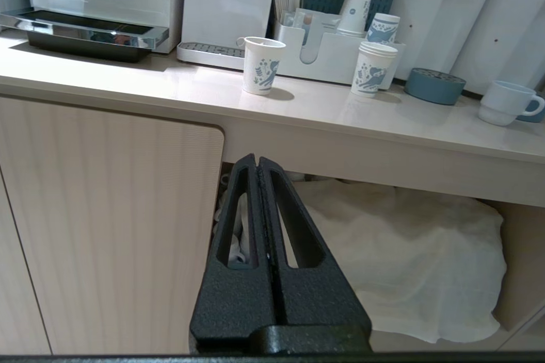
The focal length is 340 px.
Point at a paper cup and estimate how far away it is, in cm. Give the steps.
Position in the image: (382, 31)
Opposite edges: (370, 25), (396, 32)
Size in pixels = √((396 − 370)² + (32 − 25)²) = 27 px
Physical size ≈ 5.5 cm
Depth = focal length × physical size / size in pixels = 340 × 5.5 / 27 = 69.3 cm
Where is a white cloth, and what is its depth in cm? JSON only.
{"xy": [412, 240], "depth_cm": 84.3}
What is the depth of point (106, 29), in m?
0.654
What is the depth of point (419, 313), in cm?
86.3
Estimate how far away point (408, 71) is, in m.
0.843
